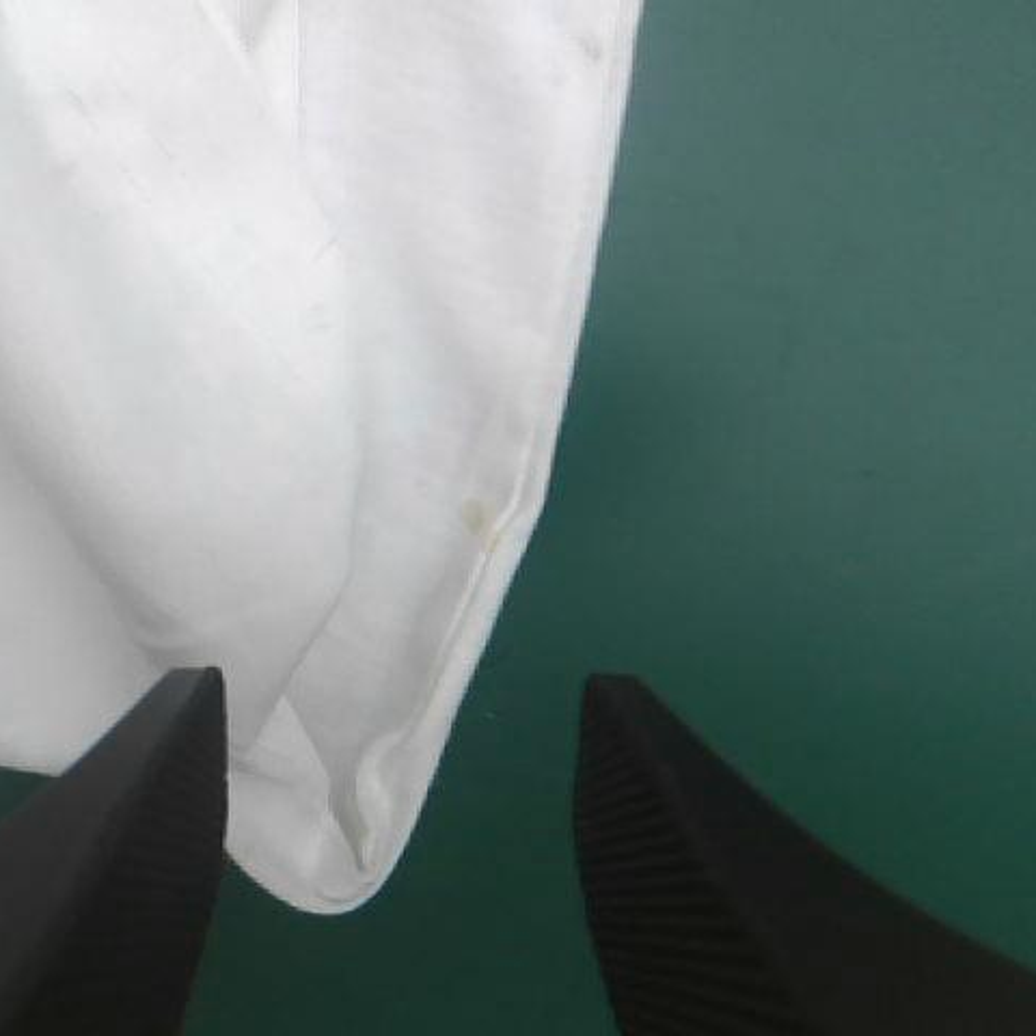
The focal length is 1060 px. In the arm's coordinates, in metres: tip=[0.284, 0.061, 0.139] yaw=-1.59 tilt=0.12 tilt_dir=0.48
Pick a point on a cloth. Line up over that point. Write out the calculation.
Cloth: pixel (137, 324)
Spot straight below the gripper: (420, 566)
Error right in the image: about -0.043 m
Error up in the image: about 0.042 m
Image right, in the arm's axes = (cos(yaw), sin(yaw)) = (cos(-1.59), sin(-1.59)) = (-0.019, -1.000)
Image up, in the arm's axes = (-sin(yaw), cos(yaw)) = (1.000, -0.019)
Move = error right * image right + error up * image up = -0.043 * (-0.019, -1.000) + 0.042 * (1.000, -0.019) = (0.043, 0.042) m
Goal = tip + move = (0.284, 0.061) + (0.043, 0.042) = (0.327, 0.103) m
Distance to move = sqrt(0.043^2 + 0.042^2) = 0.060 m
Lined up before moving (within 0.02 m)? 0.060 >= 0.02, so no
